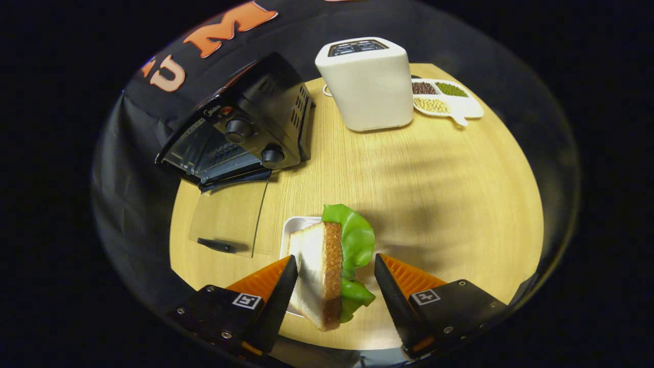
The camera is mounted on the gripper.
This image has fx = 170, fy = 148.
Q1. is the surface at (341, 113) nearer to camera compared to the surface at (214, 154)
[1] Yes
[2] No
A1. [1]

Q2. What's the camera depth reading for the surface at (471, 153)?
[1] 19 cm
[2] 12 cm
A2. [1]

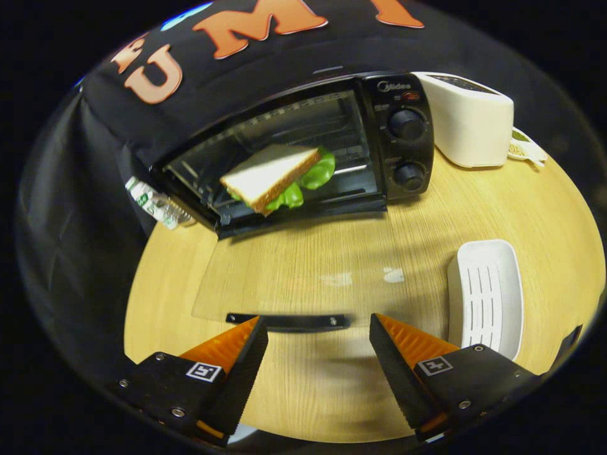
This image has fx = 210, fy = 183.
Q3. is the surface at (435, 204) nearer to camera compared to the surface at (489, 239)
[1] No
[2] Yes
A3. [1]

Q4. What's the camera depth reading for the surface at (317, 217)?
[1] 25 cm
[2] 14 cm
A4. [1]

